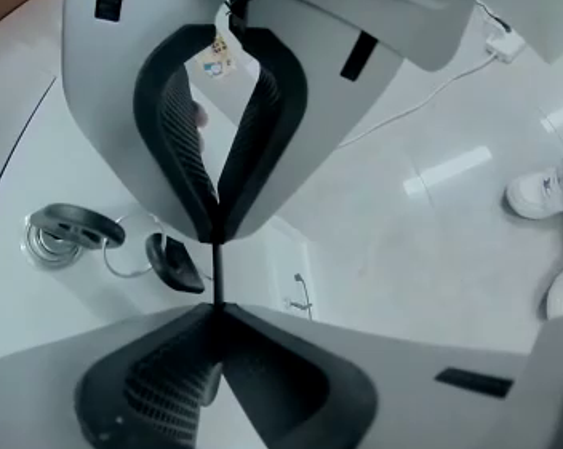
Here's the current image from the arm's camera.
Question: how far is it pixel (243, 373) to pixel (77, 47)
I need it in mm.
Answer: 122 millimetres.

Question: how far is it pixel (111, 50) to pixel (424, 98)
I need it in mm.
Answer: 835 millimetres.

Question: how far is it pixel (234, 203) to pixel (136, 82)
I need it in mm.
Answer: 65 millimetres.

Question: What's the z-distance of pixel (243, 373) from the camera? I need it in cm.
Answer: 8.0 centimetres.

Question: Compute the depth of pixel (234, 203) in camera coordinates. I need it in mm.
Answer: 107 millimetres.

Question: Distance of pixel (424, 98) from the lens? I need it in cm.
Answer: 65.2 centimetres.

